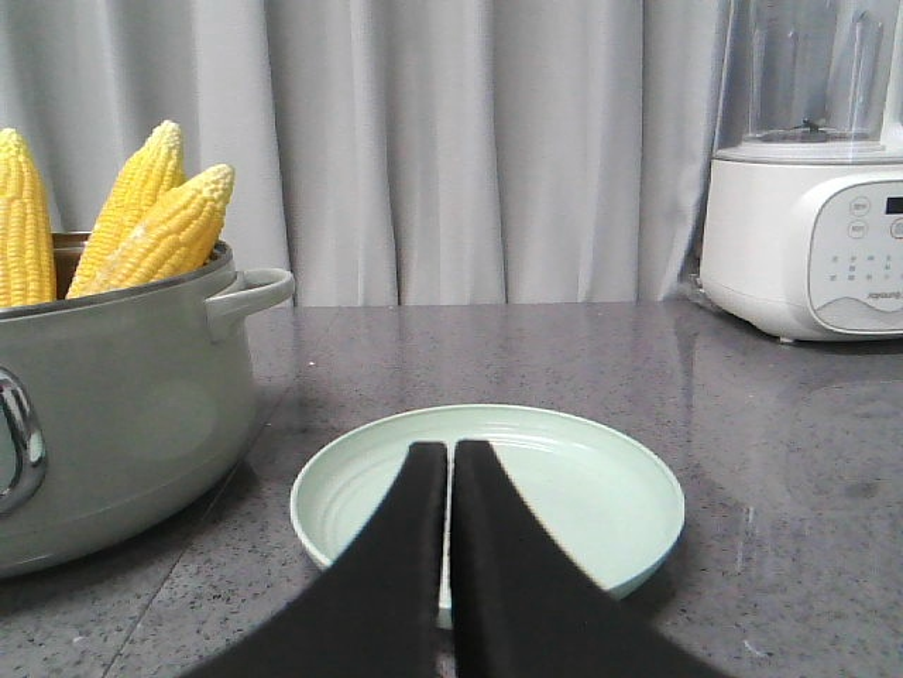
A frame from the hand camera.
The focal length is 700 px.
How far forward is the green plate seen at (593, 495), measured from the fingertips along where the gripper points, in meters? The green plate seen at (593, 495) is 0.221 m ahead.
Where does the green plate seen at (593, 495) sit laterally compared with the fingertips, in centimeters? Approximately 8.0 cm right.
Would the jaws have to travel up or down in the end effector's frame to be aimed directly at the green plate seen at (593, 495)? To aim directly at the green plate seen at (593, 495), the end effector must shift, in its own frame, down.
